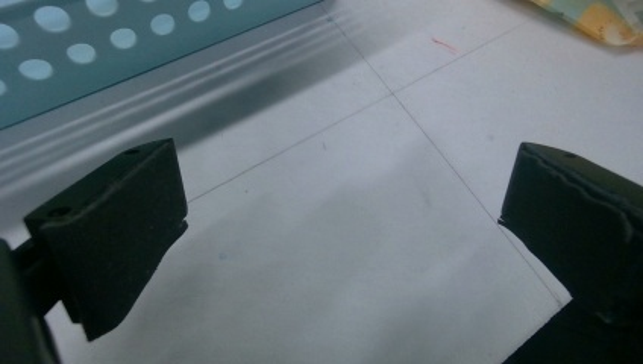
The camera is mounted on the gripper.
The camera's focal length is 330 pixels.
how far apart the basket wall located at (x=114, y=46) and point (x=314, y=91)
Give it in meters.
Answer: approx 0.080m
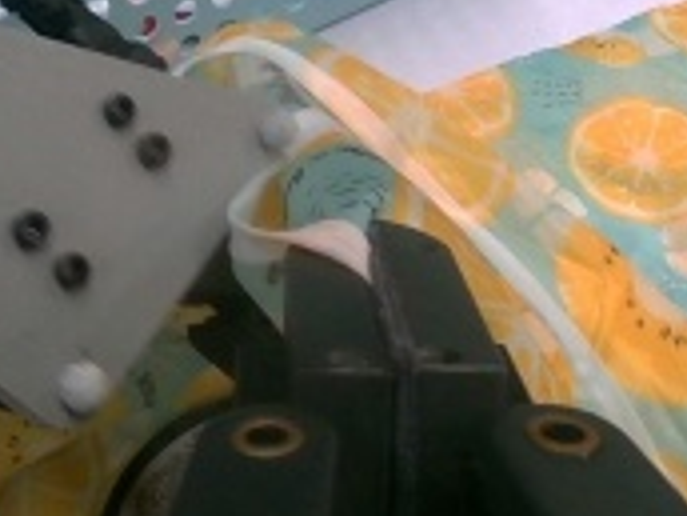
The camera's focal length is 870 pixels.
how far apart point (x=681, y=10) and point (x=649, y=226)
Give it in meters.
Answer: approx 0.103m
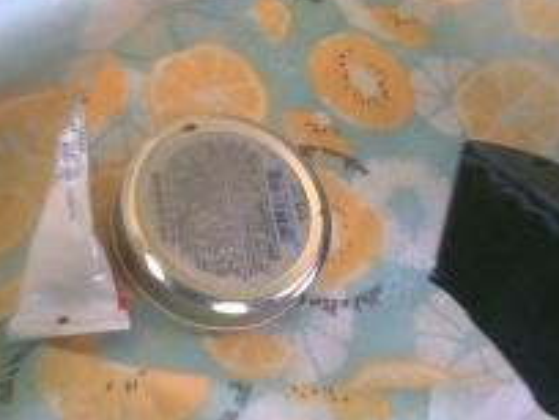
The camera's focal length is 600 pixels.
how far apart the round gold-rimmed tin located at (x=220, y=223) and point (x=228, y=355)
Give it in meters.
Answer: approx 0.042m
